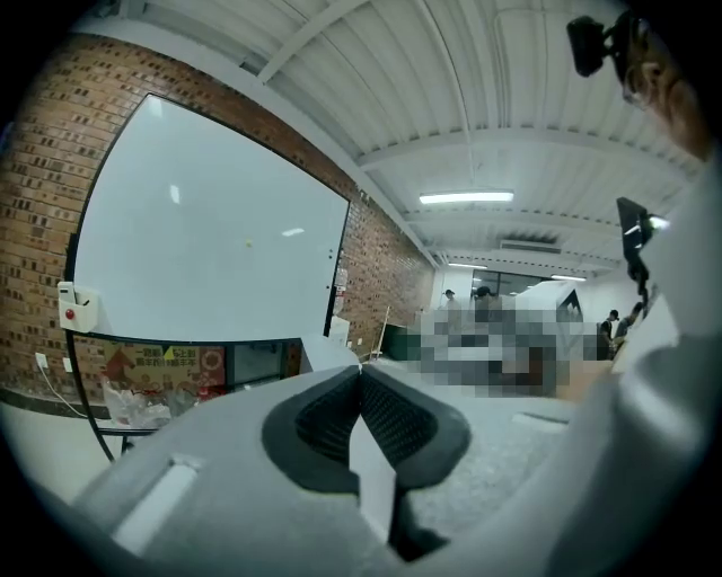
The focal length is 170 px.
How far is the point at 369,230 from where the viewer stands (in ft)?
7.68

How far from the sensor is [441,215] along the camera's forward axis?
3023mm

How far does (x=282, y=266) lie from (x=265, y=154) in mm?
521

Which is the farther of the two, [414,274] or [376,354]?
[414,274]

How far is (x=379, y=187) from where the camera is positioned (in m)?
2.66

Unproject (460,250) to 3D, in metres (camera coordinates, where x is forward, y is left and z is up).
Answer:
(4.234, -2.710, 0.995)

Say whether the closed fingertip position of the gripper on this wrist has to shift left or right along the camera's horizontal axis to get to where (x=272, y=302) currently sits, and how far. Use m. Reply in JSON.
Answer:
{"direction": "left", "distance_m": 0.417}

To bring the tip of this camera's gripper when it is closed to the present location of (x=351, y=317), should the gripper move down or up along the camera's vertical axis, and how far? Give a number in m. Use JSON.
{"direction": "down", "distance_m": 0.349}

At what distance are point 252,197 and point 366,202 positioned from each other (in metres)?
1.88

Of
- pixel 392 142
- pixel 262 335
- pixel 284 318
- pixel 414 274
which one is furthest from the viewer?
pixel 414 274

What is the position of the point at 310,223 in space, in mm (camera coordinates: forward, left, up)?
(837, 266, 330)

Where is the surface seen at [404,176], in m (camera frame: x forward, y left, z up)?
(2.250, -0.637, 1.661)

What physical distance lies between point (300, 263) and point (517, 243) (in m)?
4.47

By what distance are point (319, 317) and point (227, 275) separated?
0.54 meters

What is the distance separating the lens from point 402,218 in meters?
3.24

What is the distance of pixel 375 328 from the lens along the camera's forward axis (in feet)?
9.15

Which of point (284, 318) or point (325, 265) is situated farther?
point (325, 265)

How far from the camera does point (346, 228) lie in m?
1.95

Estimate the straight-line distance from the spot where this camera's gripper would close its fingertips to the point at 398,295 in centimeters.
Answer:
343.6

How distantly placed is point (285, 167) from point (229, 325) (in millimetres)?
751

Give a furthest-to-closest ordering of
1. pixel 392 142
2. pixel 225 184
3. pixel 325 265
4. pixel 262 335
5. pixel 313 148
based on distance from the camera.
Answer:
pixel 392 142, pixel 313 148, pixel 325 265, pixel 262 335, pixel 225 184

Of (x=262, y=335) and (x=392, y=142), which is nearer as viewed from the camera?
(x=262, y=335)

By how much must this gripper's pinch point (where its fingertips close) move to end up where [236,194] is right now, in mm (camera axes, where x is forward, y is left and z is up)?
(423, 502, 419)

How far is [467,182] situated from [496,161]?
1.826ft

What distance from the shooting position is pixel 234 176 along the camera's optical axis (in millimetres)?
507

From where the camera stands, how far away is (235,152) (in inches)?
18.95

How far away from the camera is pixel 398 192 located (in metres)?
2.70
